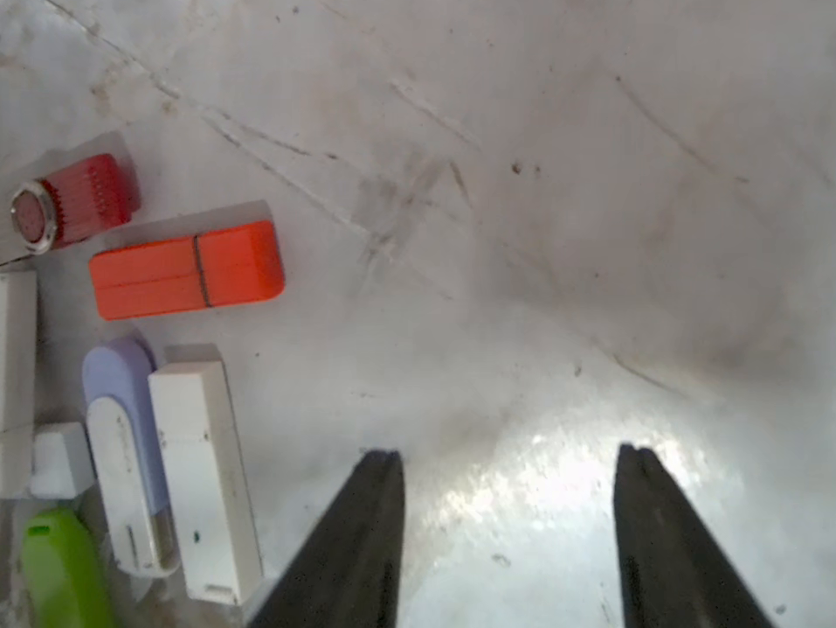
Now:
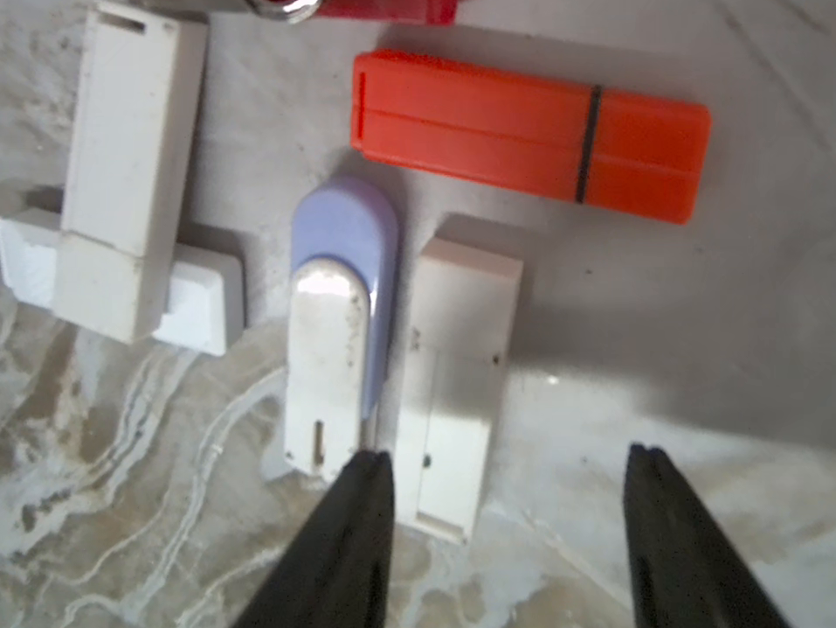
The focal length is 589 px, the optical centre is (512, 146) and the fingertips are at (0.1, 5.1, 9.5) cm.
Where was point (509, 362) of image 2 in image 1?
[221, 437]
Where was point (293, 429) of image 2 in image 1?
[116, 539]
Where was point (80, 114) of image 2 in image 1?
out of view
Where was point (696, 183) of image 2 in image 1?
[280, 270]
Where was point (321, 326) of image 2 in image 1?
[107, 447]
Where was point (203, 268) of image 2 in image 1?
[54, 433]
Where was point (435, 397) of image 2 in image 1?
[184, 480]
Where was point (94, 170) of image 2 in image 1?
out of view
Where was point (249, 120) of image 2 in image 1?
[68, 321]
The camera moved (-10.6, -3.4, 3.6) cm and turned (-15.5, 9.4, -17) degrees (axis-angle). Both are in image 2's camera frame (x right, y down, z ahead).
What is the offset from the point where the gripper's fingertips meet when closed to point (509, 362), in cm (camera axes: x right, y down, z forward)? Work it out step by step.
Match in image 1: (221, 437)
Lens distortion: small
With the camera's turn undone = (221, 437) rotated by (15.5, -9.4, 17) degrees = (64, 169)
Shift in x = 64 − 509 = -445 px
Pixels from centre = 64 − 512 = -448 px
Depth = (focal length × move right − pixels from centre × move ahead) / shift = (589 × (-10.6) − (-448) × 3.6) / (-445) = (-6243.4 − (-1612.8)) / (-445) = -4630.6 / (-445) = 10.4 cm
Right of the camera ≈ -0.1 cm
Down from the camera ≈ 3.6 cm
From the fingertips = (right, down, depth) − fingertips = (-0.1, 3.6, 10.4) − (0.1, 5.1, 9.5) = (-0.2, -1.5, 0.9) cm
Is that point where the fingertips would close? maybe
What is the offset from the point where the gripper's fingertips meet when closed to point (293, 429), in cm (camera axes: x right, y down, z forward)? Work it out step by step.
Match in image 1: (116, 539)
Lens distortion: small
With the camera's turn undone = (116, 539) rotated by (15.5, -9.4, 17) degrees = (-67, 236)
Shift in x = -67 − 293 = -360 px
Pixels from centre = -67 − 512 = -579 px
Depth = (focal length × move right − pixels from centre × move ahead) / shift = (589 × (-10.6) − (-579) × 3.6) / (-360) = (-6243.4 − (-2084.4)) / (-360) = -4159 / (-360) = 11.6 cm
Right of the camera ≈ -4.3 cm
Down from the camera ≈ 5.2 cm
From the fingertips = (right, down, depth) − fingertips = (-4.3, 5.2, 11.6) − (0.1, 5.1, 9.5) = (-4.4, 0.1, 2.1) cm
Is that point where the fingertips would close? no
